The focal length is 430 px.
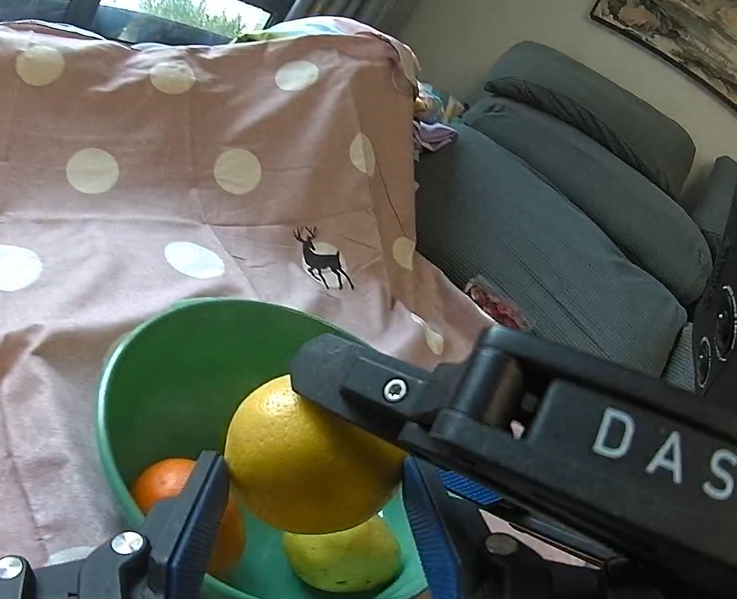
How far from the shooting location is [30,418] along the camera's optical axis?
16.4 cm

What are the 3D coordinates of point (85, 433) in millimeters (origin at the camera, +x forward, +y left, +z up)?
(183, 152, -69)

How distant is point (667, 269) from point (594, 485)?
896 mm

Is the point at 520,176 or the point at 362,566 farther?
the point at 520,176

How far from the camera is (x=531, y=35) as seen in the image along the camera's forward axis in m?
1.019

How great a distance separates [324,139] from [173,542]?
0.589 m

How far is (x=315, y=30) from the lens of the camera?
642mm

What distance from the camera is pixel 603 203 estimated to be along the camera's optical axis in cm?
78.6

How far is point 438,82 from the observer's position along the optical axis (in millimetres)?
1213

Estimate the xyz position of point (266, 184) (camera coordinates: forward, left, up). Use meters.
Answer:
(0.560, 0.137, 0.161)

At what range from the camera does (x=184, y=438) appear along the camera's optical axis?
0.231 metres

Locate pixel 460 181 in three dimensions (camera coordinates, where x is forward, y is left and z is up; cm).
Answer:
(79.0, -18.0, 23.1)

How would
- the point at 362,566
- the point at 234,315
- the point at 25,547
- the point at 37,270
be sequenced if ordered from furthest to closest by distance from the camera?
the point at 37,270, the point at 234,315, the point at 362,566, the point at 25,547

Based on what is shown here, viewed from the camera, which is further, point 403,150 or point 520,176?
point 520,176

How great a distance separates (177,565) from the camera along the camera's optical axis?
0.064 metres

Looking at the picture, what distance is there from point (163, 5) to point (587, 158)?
1.220m

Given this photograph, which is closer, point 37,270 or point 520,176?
point 37,270

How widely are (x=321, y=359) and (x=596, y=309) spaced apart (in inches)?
26.88

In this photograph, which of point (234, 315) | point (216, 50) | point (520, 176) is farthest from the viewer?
point (520, 176)

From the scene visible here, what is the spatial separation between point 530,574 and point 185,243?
1.486 feet

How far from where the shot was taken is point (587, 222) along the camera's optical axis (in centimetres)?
77.4

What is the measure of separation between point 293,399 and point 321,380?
0.043 ft

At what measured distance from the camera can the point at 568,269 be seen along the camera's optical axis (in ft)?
2.274
